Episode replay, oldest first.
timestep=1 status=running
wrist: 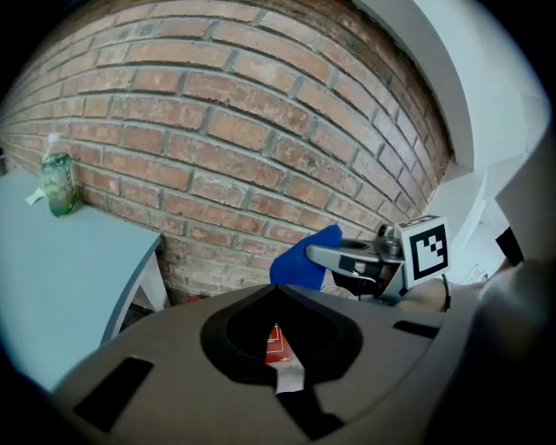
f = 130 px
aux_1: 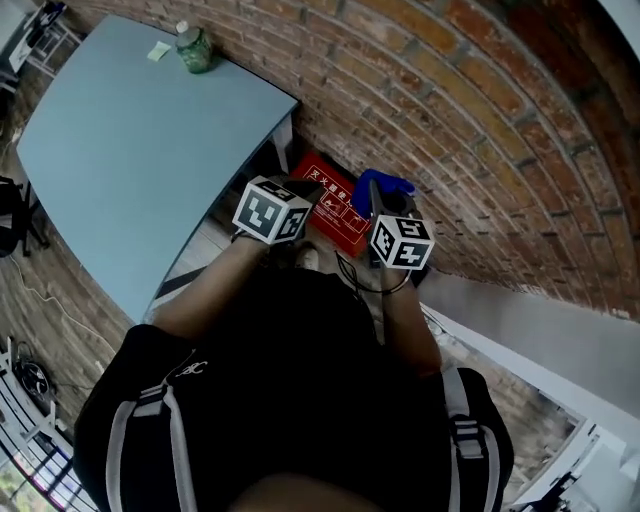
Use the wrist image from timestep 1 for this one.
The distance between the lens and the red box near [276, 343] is 34.6cm.
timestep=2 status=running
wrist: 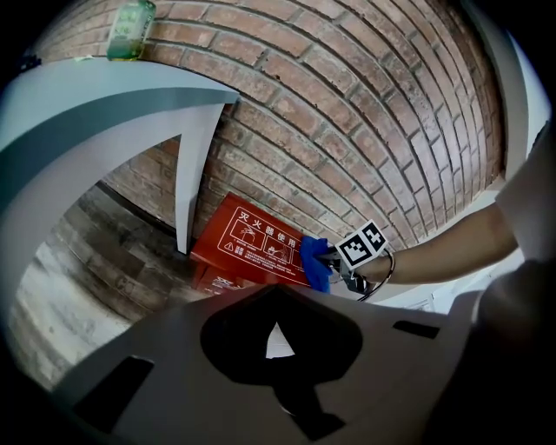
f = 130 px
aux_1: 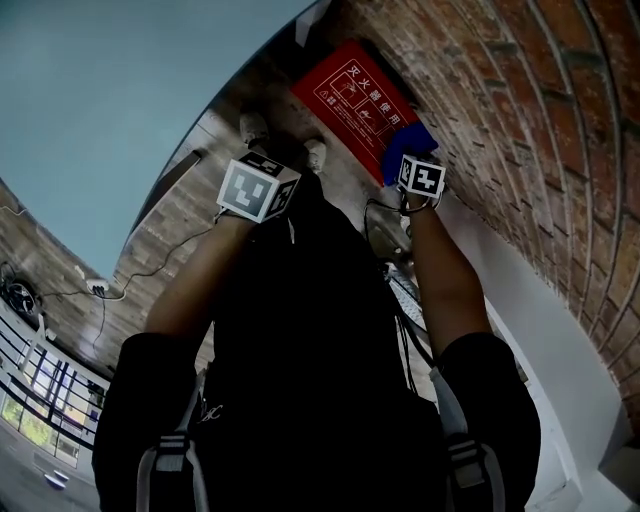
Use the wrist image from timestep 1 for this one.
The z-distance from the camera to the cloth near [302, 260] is 20.1cm.
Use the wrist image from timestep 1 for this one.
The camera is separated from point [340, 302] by 7.0cm.
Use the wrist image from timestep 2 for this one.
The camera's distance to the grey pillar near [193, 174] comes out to 27.6cm.
